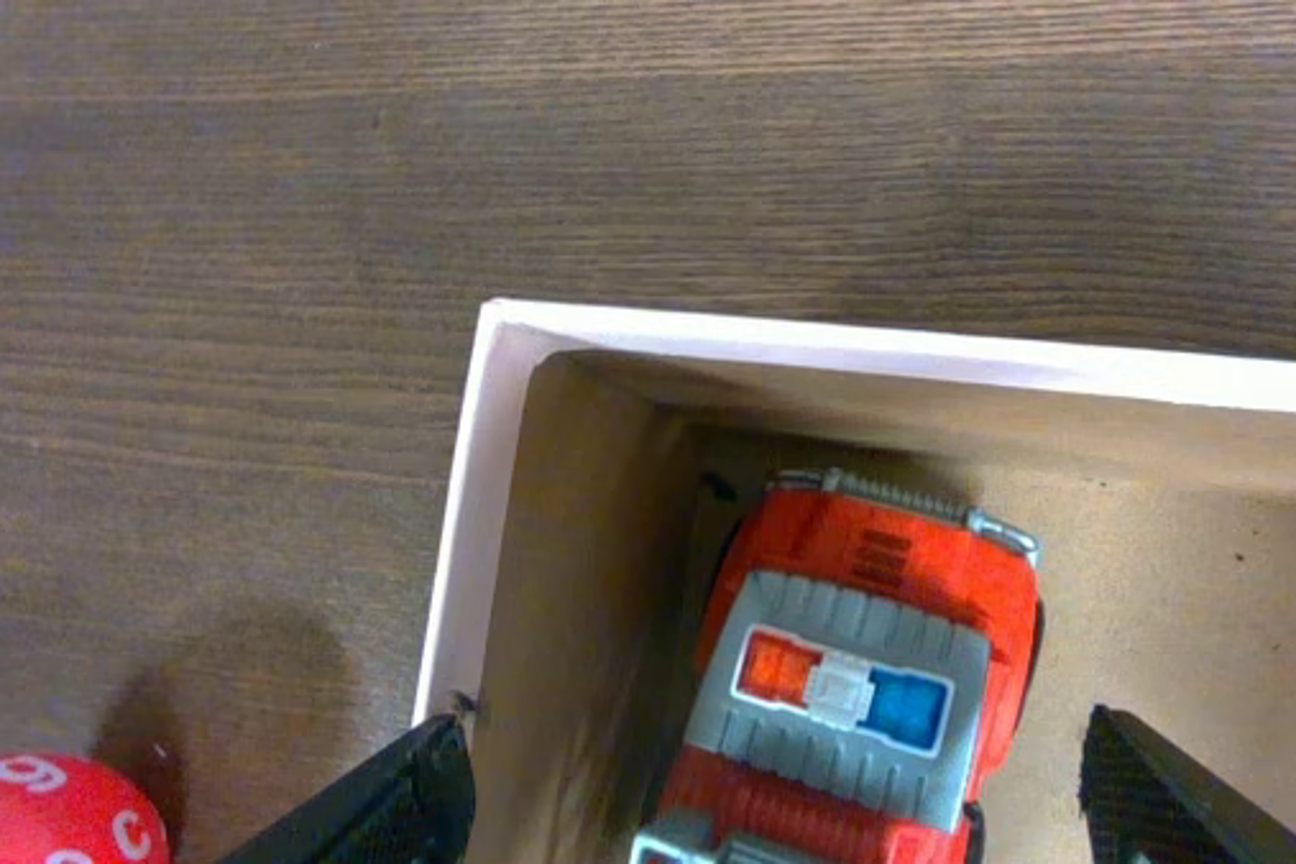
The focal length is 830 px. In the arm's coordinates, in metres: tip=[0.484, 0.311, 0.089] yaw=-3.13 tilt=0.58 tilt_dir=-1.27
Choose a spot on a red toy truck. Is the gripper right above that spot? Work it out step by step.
Red toy truck: at (872, 612)
Where the gripper would land: (784, 721)
Offset right in the image ≈ 0.012 m
Offset up in the image ≈ 0.015 m
Image right, in the arm's axes = (cos(yaw), sin(yaw)) = (cos(-3.13), sin(-3.13)) = (-1.000, -0.012)
Image up, in the arm's axes = (-sin(yaw), cos(yaw)) = (0.012, -1.000)
Move = offset right · image right + offset up · image up = 0.012 · (-1.000, -0.012) + 0.015 · (0.012, -1.000) = (-0.012, -0.015) m
New position = tip + move = (0.484, 0.311) + (-0.012, -0.015) = (0.472, 0.296) m
Length of the move = √((-0.012)² + (-0.015)²) = 0.019 m
Lined up (within 0.02 m)? 0.019 < 0.02, so yes
